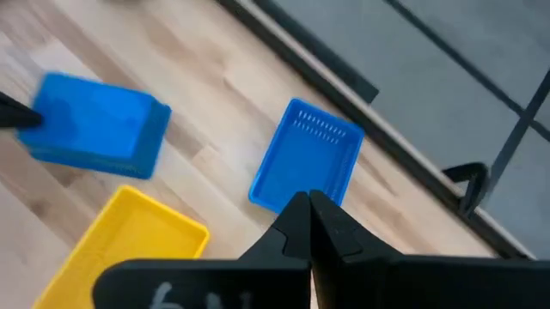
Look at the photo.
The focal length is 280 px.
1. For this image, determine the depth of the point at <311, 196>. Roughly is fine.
10 cm
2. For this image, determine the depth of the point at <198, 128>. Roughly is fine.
42 cm
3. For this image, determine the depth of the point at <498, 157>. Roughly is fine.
158 cm
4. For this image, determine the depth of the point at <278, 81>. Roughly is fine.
46 cm
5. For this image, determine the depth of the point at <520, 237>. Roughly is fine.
146 cm
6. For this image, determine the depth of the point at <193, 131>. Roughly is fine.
41 cm
